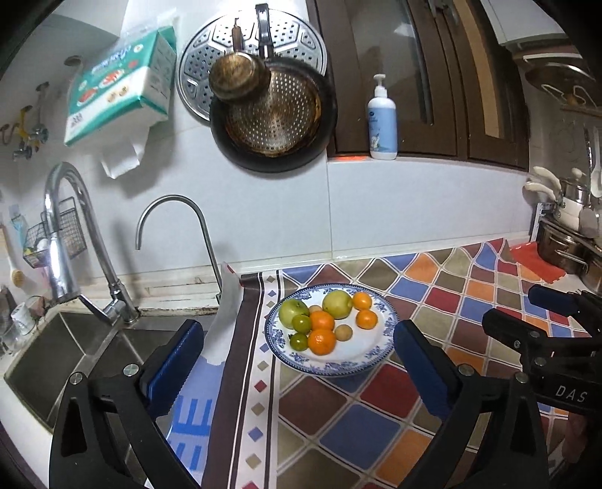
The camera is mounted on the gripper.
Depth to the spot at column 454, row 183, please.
I'd estimate 43 cm.
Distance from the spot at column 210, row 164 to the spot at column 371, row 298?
Approximately 39 cm.
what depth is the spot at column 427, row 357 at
Roughly 7 cm.
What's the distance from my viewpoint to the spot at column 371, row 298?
Approximately 39 cm.
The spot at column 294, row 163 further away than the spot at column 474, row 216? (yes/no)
No
